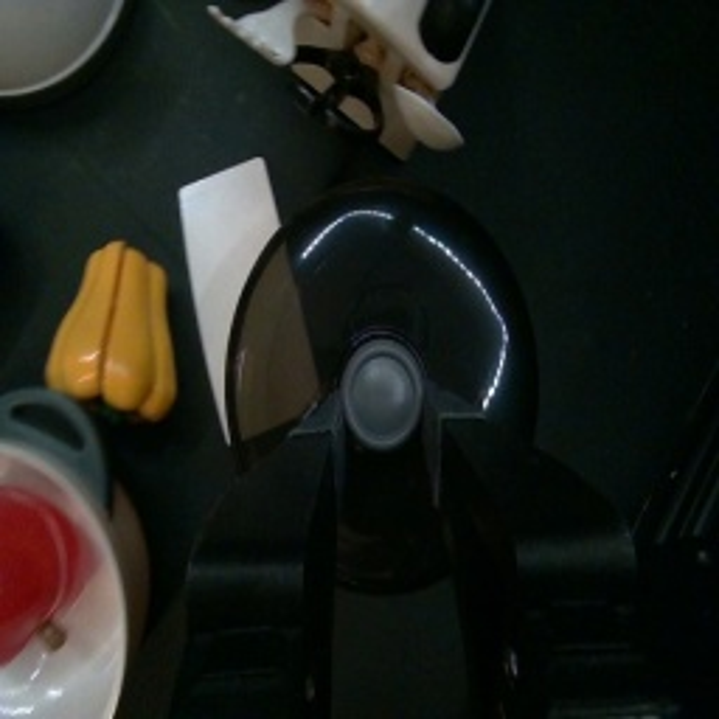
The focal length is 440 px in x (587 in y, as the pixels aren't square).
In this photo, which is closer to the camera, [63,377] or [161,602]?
[63,377]

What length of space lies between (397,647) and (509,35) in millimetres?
265

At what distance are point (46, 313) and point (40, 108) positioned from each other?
0.08 metres

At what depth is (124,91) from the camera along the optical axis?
0.23 metres

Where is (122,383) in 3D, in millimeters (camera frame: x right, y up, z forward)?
(-97, -8, 178)

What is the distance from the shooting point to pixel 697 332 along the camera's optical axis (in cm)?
26.2

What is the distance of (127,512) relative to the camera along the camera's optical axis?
0.645 ft

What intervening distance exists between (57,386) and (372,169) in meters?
0.17

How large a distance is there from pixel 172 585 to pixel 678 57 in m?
0.37

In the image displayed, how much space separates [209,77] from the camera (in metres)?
0.23

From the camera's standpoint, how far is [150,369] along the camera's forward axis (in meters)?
0.19

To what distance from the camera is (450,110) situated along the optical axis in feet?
0.81

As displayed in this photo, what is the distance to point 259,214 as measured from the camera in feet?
0.75

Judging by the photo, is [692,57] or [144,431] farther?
[692,57]

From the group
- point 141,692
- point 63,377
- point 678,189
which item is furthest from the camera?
point 678,189

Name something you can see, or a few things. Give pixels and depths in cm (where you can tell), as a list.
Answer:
- yellow pepper (108, 324): 18.2 cm
- dark glass pot lid (383, 296)
- white card (226, 226): 22.7 cm

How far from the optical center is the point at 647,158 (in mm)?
262

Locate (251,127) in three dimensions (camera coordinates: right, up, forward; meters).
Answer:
(-0.059, 0.091, 0.233)
